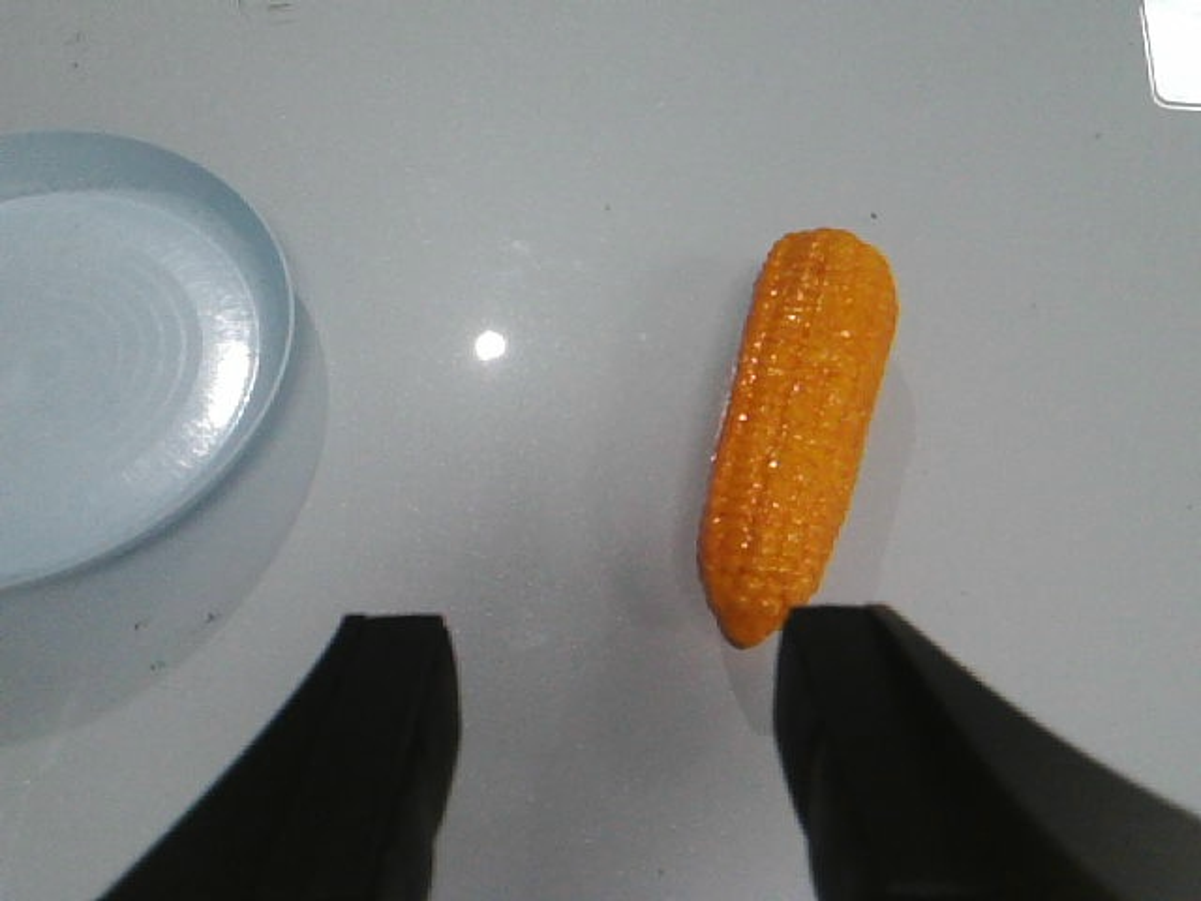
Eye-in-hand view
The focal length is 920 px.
How broad is the corn at (822, 310)? No need to be exact. Use a full sentence.
The width across the corn at (822, 310) works out to 40 millimeters.
Say the depth of the corn at (822, 310). No need to be exact. Use a full sentence.
The distance between the lens and the corn at (822, 310) is 276 millimeters.
The length of the corn at (822, 310) is what? No need to be exact. Use a full sentence.
The longest visible dimension of the corn at (822, 310) is 132 millimeters.
For this image, determine the depth of the plate at (147, 314). No need to be exact. Use a full sentence.
In camera coordinates, the plate at (147, 314) has a depth of 345 millimeters.
